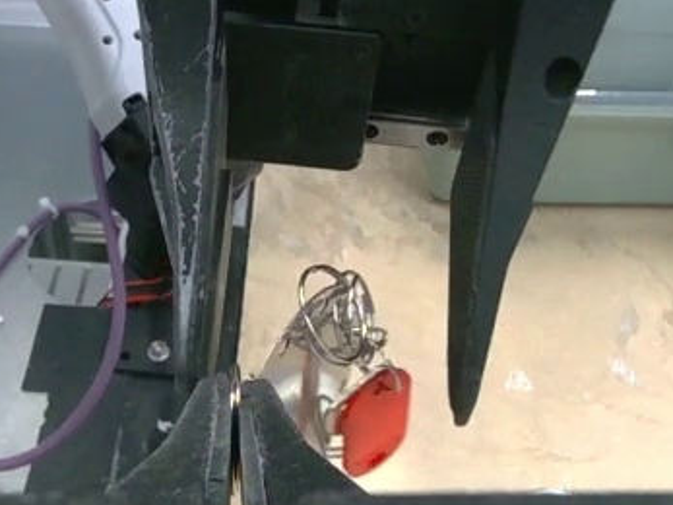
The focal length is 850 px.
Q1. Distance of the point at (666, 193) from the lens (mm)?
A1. About 647 mm.

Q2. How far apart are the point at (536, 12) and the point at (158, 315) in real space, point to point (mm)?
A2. About 408 mm.

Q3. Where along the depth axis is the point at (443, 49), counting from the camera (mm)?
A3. About 208 mm.

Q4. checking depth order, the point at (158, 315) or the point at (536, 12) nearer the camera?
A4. The point at (536, 12).

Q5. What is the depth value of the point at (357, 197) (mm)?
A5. About 645 mm.

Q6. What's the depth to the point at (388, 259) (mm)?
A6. About 610 mm.

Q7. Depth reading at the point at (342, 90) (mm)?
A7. About 214 mm.

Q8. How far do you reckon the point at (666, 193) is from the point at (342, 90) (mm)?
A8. About 495 mm.

